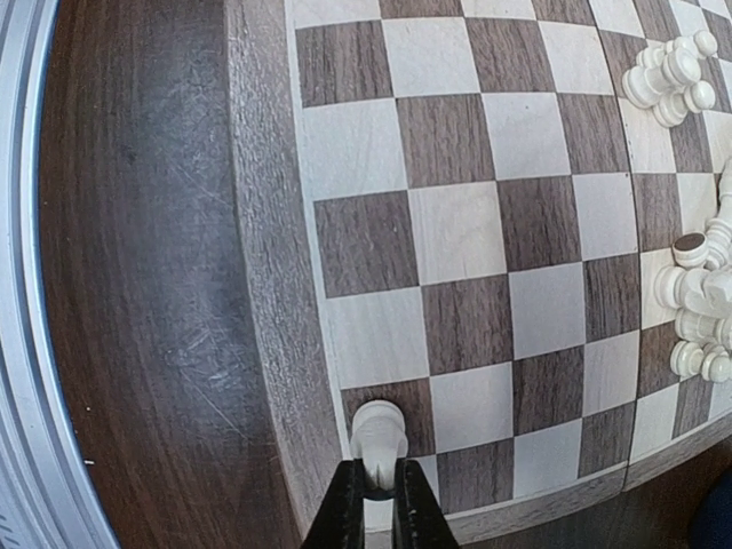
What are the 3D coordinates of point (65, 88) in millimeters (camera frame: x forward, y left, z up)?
(130, 146, 87)

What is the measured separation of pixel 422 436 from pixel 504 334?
0.148 ft

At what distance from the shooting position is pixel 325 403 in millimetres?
123

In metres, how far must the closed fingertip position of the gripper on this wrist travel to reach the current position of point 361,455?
0.008

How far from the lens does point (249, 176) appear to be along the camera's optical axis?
116 mm

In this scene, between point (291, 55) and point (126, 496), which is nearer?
point (291, 55)

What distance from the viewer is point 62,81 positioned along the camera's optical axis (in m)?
0.130

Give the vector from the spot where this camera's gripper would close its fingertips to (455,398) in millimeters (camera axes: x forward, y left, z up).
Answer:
(33, -27, 11)

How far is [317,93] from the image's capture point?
0.115 m

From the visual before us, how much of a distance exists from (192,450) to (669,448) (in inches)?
8.77

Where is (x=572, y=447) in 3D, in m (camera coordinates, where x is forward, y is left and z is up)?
(0.130, -0.080, -0.070)

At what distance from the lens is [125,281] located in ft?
0.459

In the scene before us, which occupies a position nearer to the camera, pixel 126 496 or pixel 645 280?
pixel 645 280

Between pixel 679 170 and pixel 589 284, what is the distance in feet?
0.229

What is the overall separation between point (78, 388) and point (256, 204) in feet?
0.430

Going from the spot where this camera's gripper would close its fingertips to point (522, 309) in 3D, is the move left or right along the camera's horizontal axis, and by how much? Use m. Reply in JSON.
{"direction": "right", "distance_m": 0.049}

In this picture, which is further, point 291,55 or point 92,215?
point 92,215

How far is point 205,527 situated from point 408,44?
0.227m

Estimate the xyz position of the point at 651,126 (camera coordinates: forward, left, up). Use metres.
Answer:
(0.121, -0.113, 0.059)

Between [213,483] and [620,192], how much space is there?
209 millimetres

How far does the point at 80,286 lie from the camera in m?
0.139

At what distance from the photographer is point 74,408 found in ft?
0.468

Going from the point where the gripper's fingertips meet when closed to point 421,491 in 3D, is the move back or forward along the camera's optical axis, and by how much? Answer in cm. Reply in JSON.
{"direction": "back", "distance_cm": 1.7}

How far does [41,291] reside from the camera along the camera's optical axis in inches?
5.41

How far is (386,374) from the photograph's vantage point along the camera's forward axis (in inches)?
4.86
